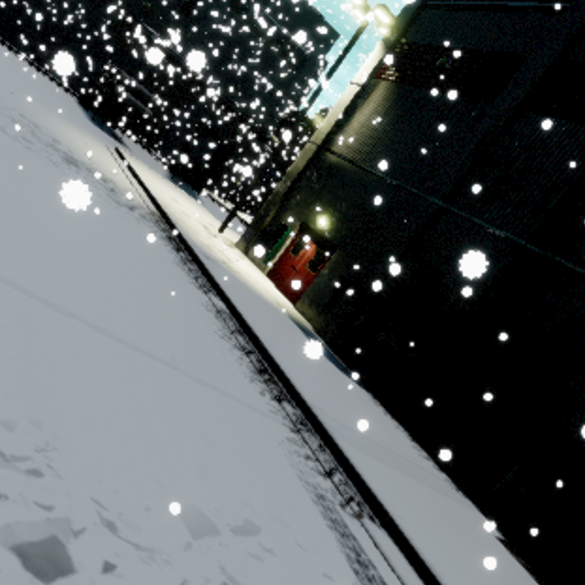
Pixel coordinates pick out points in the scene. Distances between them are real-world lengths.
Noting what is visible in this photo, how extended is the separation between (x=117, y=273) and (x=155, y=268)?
2.36 metres

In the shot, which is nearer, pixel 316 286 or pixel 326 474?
pixel 326 474

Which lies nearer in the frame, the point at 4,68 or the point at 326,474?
the point at 326,474

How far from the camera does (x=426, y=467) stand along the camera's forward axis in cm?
1171

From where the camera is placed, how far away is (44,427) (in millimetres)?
4512

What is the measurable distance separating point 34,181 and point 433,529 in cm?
975

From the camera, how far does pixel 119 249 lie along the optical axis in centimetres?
1182

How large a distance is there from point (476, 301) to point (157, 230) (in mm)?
8609

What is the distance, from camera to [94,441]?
4.85 meters

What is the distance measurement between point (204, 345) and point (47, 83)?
32.9 metres

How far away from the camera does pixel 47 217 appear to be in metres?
10.3

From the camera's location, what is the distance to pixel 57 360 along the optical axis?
575 centimetres

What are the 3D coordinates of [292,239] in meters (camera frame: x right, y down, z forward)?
(-0.07, -1.74, 22.58)

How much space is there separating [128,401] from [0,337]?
1356 millimetres

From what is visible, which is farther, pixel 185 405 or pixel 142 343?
pixel 142 343

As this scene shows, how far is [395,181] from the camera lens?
19.1 meters

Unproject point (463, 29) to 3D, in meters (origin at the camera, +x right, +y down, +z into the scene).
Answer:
(5.30, -8.02, 20.98)

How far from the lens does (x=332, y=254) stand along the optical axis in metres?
20.3

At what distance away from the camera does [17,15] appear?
41378 millimetres

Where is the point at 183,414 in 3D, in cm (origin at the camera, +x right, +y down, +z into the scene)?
(-125, 141, 661)

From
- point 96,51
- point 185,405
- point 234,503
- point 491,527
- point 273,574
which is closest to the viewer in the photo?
point 273,574

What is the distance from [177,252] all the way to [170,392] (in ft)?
30.7

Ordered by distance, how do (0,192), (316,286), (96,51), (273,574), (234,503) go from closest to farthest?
1. (273,574)
2. (234,503)
3. (0,192)
4. (316,286)
5. (96,51)
